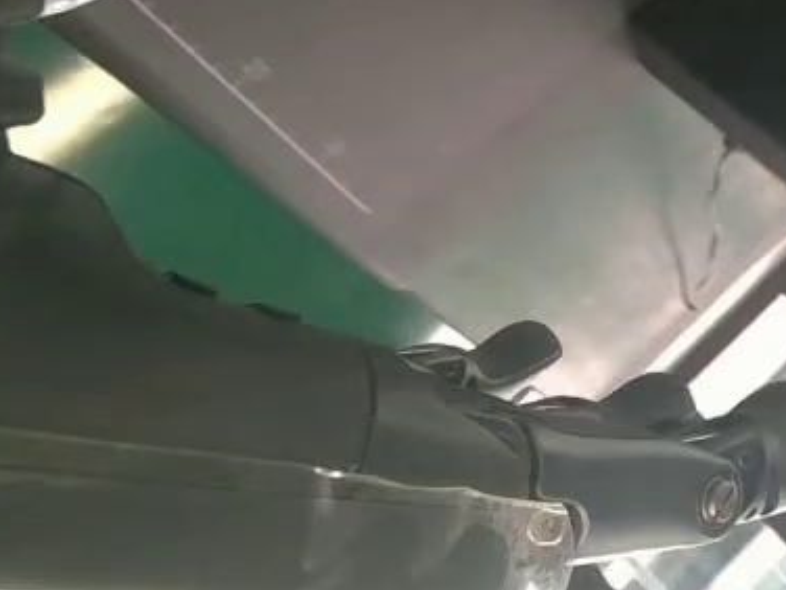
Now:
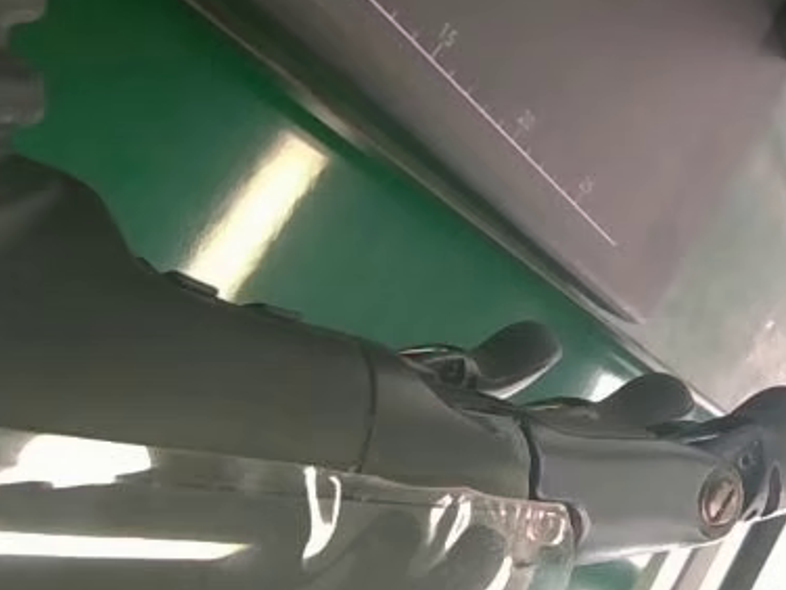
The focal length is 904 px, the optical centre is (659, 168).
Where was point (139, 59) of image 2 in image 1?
out of view
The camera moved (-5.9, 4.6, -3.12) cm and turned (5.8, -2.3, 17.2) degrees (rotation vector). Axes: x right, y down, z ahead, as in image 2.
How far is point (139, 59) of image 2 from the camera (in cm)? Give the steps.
Same point in image 1: out of view, so can't triangulate
Depth by eye ≈ 22.6 cm
